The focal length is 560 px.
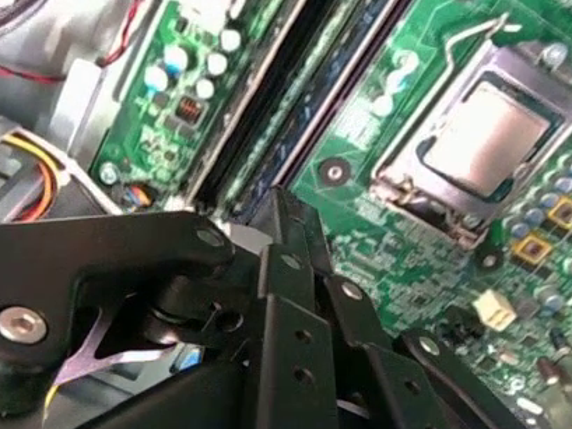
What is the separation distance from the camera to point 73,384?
26.1cm

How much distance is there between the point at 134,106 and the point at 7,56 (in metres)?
0.054

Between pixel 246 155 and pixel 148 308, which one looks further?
pixel 246 155

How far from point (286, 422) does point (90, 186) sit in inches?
5.98

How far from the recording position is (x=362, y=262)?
23.0 centimetres

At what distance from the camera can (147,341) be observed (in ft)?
0.358

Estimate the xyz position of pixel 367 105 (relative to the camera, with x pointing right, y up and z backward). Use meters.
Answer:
(0.028, 0.038, -0.201)

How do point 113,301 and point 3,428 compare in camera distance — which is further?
point 113,301

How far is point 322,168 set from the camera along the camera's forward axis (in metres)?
0.211

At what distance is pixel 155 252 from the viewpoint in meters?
0.104

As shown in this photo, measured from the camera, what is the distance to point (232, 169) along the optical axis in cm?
20.3

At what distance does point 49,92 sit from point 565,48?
0.182m

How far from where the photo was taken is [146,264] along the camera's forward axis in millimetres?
101

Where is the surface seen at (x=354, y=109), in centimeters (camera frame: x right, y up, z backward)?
(2.4, 3.7, -20.2)

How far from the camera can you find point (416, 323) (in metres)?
0.244

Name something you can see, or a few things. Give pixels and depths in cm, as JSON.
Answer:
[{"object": "processor socket", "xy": [484, 139], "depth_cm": 20.1}]

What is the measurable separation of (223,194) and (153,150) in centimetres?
3.1

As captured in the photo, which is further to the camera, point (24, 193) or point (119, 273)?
point (24, 193)
